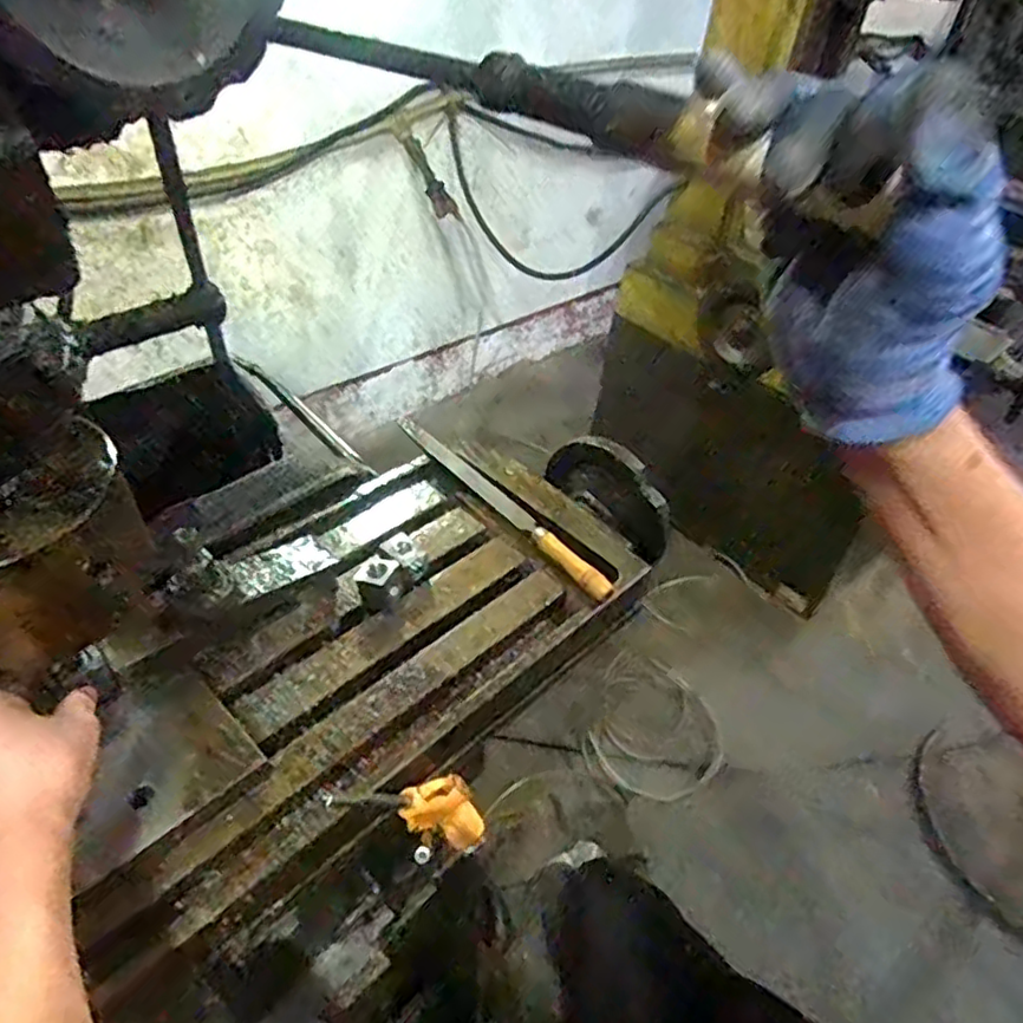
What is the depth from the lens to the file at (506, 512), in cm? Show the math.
Edge pixels: (406, 420), (610, 597)
Physical size parallel to the image plane ≈ 24.3 cm
Size in the image = √((610 − 406)² + (597 − 420)²) = 270 px
Focal length ≈ 730 px
Depth = focal length × physical size / size in the image = 730 × 24.3 / 270 = 65.7 cm
